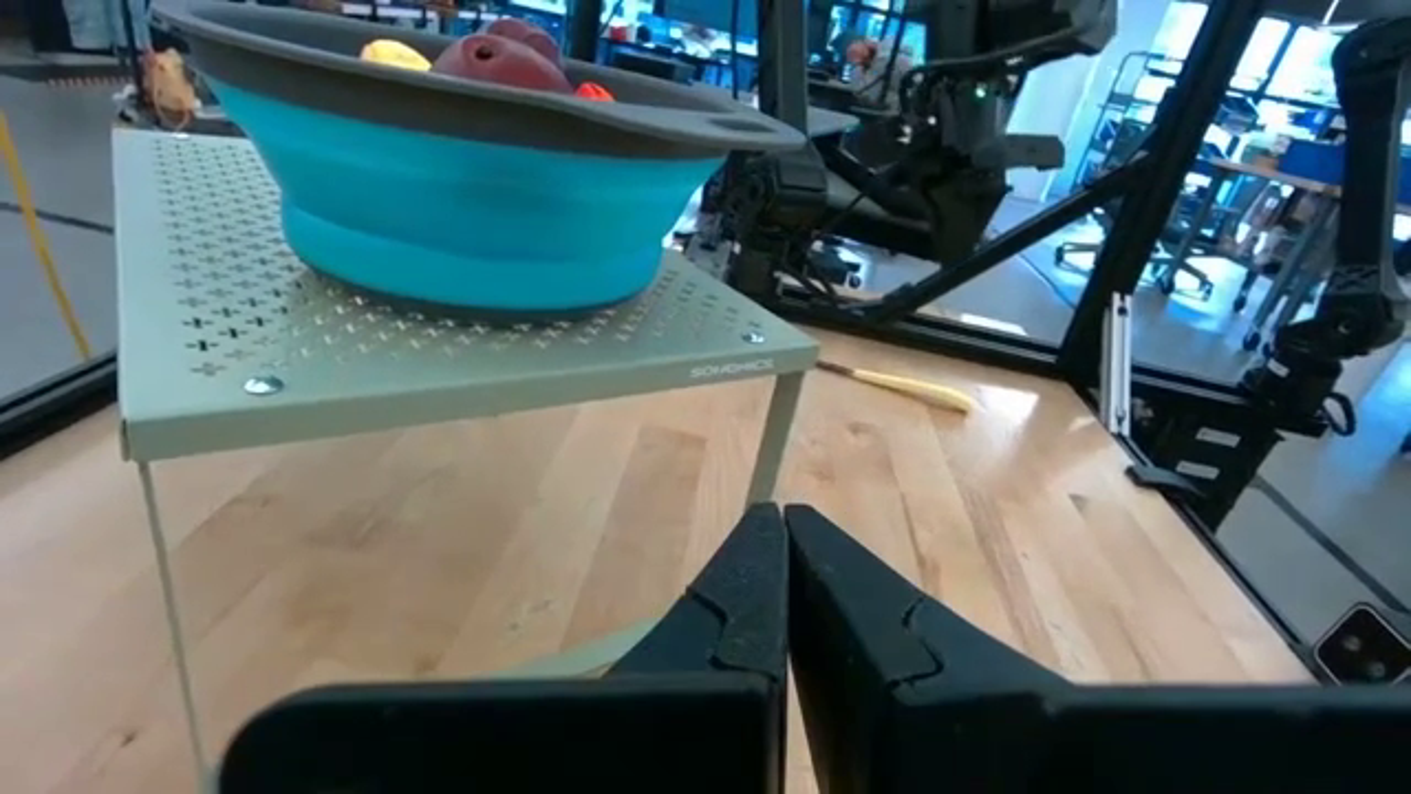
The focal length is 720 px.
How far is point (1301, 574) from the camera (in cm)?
236.5
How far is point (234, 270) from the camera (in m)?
0.248
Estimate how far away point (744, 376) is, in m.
0.280
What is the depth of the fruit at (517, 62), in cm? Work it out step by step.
True span ≈ 3.1 cm
Endpoints: (447, 50), (560, 70)
Span in pixels = √((560 − 447)² + (70 − 50)²) = 115 px
Distance from the camera = focal length × true span ÷ span in pixels = 720 × 3.1 ÷ 115 = 19.4 cm
